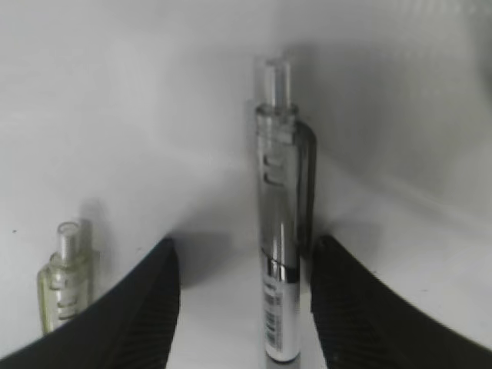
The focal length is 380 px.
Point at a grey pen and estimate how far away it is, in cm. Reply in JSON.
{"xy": [286, 142], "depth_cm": 9.3}
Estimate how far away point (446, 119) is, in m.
0.099
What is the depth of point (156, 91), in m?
0.096
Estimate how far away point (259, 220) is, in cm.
10.8
